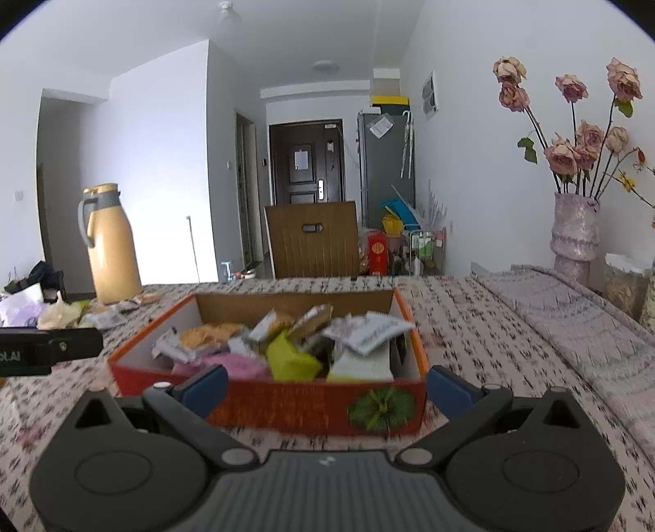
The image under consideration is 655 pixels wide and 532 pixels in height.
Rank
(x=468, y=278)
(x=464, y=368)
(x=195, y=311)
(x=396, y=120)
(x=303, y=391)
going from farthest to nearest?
(x=396, y=120)
(x=468, y=278)
(x=195, y=311)
(x=464, y=368)
(x=303, y=391)

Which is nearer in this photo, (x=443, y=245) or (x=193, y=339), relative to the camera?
(x=193, y=339)

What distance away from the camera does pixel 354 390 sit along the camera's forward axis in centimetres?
23.7

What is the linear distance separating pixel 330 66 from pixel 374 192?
1.99 m

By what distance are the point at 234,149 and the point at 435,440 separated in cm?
375.4

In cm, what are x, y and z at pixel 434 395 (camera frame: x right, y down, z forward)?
(4.5, 4.2, 11.9)

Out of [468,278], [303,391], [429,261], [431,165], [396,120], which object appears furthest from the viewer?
[396,120]

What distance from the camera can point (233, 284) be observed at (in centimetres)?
74.9

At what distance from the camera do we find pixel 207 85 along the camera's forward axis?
7.435 feet

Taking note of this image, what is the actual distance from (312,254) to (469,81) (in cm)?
126.0

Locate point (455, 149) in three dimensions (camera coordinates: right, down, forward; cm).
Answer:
(78.4, -90.3, 161.1)

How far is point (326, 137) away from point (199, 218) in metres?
2.69

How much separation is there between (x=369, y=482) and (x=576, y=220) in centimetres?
72.7

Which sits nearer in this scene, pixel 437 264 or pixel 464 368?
pixel 464 368

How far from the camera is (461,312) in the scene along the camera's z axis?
52.1 cm

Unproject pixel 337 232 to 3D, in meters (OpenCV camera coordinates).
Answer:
(0.037, -0.271, 1.286)

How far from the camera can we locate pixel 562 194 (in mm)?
512

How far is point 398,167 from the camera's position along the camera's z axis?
9.377ft

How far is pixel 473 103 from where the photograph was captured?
3.962ft

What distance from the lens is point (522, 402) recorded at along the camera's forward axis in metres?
0.08

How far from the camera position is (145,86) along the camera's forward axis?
7.230ft

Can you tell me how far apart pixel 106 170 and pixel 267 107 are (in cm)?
275.5

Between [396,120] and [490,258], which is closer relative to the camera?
[490,258]
